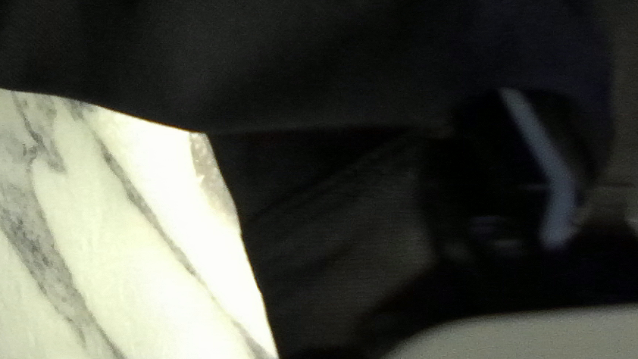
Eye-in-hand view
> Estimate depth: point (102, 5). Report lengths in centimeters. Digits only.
18.7
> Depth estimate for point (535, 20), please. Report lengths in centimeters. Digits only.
16.1
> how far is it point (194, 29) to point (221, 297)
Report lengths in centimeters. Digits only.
11.9
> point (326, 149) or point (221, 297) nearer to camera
point (326, 149)
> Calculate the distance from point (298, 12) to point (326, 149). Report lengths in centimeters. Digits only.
3.1
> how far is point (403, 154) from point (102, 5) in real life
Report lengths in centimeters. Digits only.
7.8
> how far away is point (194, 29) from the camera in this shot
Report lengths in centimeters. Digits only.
17.5
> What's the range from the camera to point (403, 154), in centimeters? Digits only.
17.3
